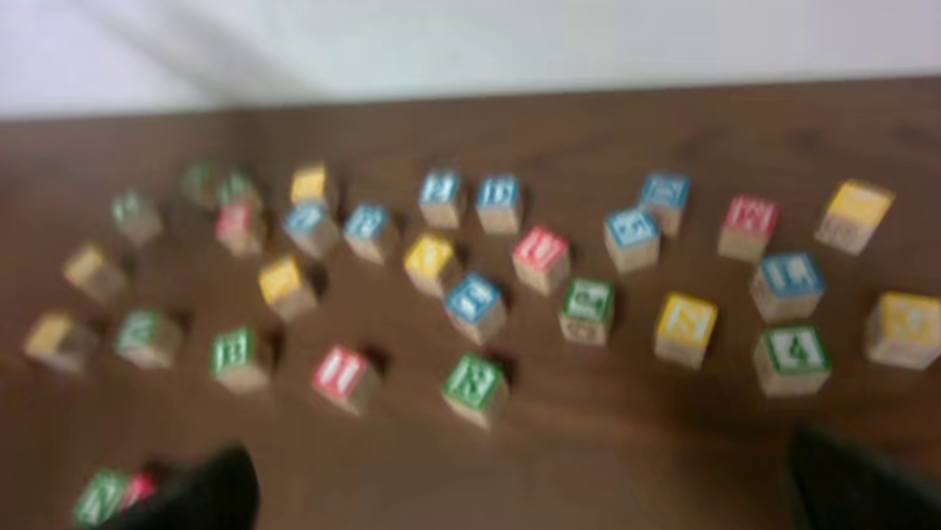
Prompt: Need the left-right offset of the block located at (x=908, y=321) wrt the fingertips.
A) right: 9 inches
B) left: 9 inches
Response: A

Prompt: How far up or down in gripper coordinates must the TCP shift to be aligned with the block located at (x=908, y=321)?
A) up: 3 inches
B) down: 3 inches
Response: B

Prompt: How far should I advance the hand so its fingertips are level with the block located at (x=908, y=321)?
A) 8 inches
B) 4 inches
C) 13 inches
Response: A

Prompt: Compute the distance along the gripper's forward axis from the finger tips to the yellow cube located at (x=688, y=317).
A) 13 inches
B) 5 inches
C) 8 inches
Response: C

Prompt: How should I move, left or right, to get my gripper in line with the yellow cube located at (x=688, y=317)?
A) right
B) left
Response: A

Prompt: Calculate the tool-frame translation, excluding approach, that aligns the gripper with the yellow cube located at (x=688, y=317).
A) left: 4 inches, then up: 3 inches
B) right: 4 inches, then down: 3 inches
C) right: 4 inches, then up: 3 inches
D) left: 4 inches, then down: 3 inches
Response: B

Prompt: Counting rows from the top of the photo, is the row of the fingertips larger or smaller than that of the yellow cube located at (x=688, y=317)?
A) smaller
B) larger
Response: B

